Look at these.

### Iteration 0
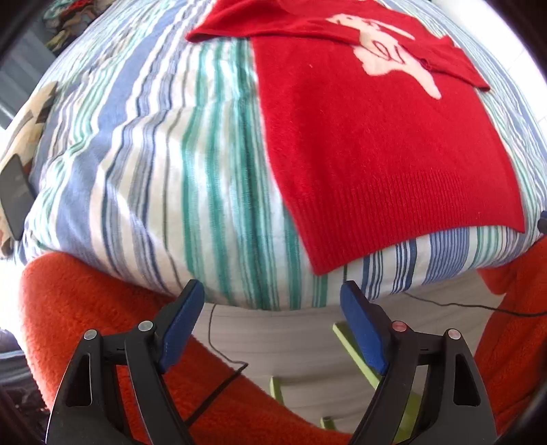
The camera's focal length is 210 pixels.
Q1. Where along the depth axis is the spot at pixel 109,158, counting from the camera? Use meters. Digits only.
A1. 0.151


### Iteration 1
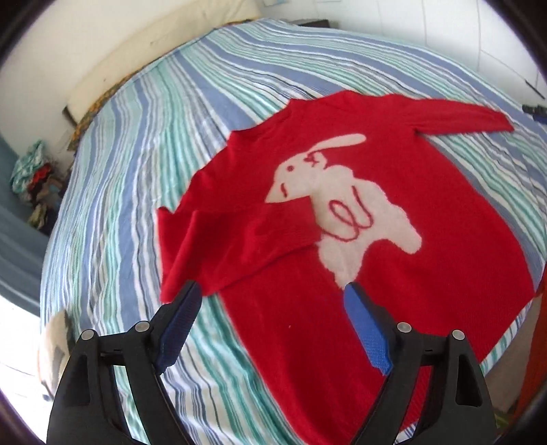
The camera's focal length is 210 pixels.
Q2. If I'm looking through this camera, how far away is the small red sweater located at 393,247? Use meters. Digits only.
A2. 0.195


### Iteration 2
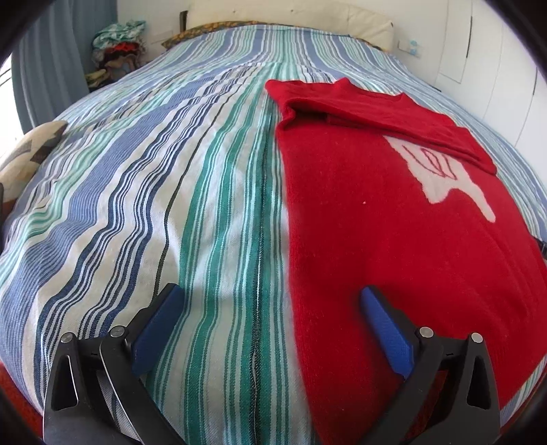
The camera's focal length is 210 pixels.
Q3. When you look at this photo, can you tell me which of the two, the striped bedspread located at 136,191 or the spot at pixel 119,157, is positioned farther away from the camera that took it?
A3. spot at pixel 119,157

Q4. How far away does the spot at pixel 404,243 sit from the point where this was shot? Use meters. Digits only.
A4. 0.105

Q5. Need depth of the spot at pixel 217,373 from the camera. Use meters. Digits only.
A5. 0.065

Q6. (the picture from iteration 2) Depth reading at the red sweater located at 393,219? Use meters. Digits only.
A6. 0.116

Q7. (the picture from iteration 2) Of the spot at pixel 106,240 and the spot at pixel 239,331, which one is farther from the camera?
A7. spot at pixel 106,240


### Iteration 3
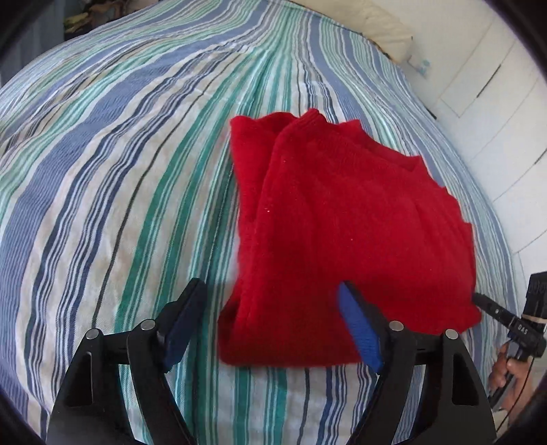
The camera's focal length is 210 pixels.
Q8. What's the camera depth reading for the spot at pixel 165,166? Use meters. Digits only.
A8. 0.135

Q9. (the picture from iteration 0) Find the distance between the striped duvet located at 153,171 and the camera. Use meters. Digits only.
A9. 0.145

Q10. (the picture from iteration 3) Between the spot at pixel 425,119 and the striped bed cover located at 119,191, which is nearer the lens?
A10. striped bed cover located at 119,191

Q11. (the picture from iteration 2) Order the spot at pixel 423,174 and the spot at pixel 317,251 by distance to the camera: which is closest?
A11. spot at pixel 317,251

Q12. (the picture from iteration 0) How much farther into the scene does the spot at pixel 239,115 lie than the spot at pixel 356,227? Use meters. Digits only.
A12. 0.021

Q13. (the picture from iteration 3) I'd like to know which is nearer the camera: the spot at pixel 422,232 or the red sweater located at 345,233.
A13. red sweater located at 345,233

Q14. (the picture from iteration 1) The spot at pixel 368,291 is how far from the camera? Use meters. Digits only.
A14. 0.184

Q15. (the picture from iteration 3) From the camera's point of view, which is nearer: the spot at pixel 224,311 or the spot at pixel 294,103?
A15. spot at pixel 224,311

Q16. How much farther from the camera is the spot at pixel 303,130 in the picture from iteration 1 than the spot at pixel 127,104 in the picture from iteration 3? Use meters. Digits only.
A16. 0.163

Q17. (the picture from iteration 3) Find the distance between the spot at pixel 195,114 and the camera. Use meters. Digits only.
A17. 0.176

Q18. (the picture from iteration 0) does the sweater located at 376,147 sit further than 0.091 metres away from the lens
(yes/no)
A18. Yes

